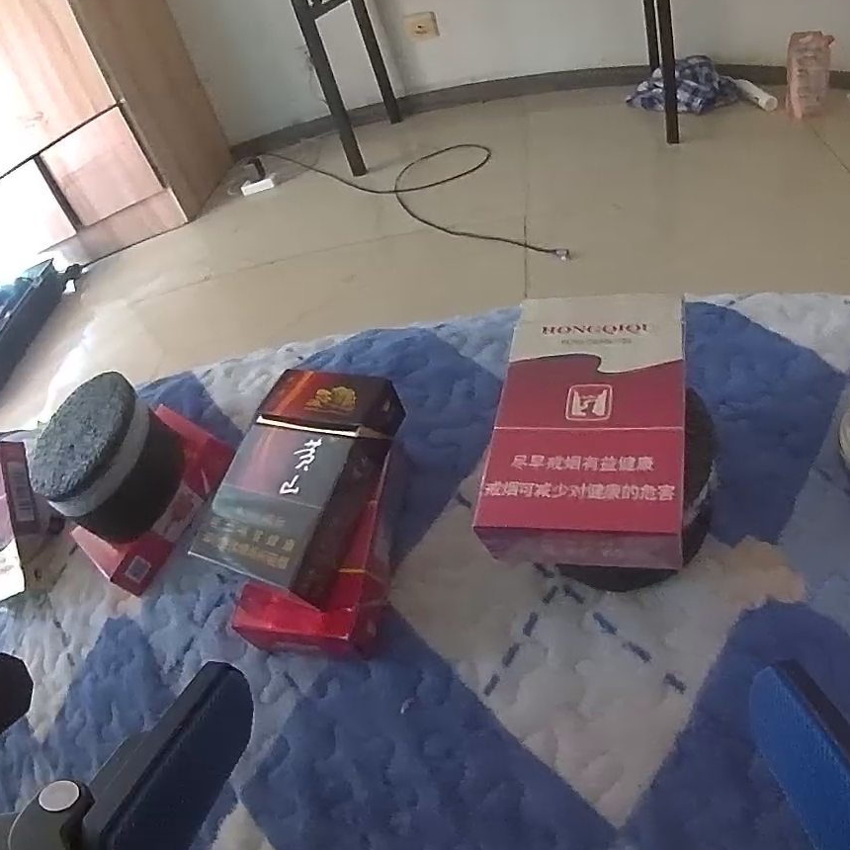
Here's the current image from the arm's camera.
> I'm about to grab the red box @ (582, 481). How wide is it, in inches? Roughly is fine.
about 2 in
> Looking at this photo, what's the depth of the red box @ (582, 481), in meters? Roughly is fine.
about 0.17 m
